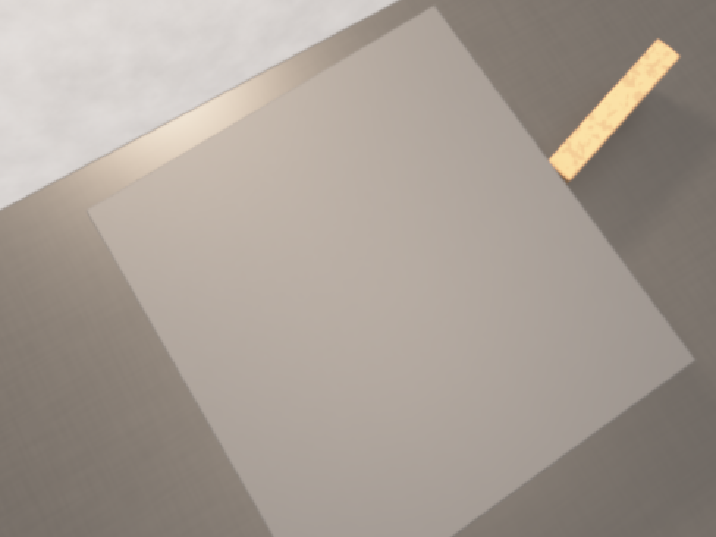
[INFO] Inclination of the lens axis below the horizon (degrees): 80
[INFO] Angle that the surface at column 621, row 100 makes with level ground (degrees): 0
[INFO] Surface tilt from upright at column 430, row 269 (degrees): 90
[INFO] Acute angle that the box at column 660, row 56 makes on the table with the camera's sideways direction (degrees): 47
